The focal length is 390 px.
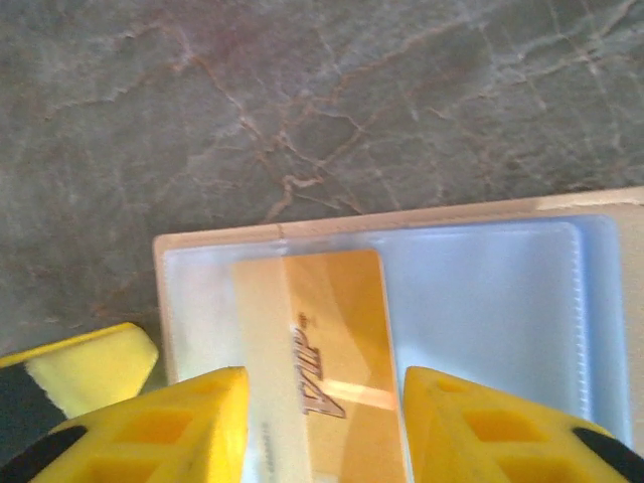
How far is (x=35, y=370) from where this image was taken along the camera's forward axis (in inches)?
4.50

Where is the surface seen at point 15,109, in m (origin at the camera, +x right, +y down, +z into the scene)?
(-0.163, -0.068, 0.205)

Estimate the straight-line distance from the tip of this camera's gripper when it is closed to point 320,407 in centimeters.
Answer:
4.0

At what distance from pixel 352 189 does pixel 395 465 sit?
8.5cm

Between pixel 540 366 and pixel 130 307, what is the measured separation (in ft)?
0.531

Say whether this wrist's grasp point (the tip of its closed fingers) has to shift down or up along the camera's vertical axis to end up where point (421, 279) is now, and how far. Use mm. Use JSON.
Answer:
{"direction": "up", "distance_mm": 24}

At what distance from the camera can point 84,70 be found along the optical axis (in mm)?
176

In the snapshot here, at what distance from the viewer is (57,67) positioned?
0.606 ft

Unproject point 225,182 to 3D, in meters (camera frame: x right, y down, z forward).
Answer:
(-0.037, -0.020, 0.144)

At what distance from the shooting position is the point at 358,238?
12.0 centimetres

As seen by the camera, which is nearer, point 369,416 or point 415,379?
point 415,379

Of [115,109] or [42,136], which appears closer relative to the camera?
[115,109]

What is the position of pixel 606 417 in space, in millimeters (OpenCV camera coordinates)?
(67, 43, 93)

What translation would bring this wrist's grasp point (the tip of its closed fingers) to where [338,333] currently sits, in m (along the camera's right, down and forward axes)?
(0.004, -0.006, 0.029)

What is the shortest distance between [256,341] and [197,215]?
0.053m

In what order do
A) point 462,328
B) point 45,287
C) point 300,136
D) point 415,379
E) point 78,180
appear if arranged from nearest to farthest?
point 415,379
point 462,328
point 300,136
point 78,180
point 45,287

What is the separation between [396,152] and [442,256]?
0.106ft

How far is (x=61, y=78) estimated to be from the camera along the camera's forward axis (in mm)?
184

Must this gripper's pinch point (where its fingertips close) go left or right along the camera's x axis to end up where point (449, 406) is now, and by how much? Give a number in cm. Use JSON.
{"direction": "right", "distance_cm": 2.2}

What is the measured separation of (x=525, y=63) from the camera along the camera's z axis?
97 mm

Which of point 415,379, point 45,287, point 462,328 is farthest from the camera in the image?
point 45,287

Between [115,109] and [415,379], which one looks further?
[115,109]

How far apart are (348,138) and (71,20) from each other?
0.495ft

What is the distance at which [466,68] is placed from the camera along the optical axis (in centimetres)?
10.3

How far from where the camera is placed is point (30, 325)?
0.218 meters

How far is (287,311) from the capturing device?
0.131 metres
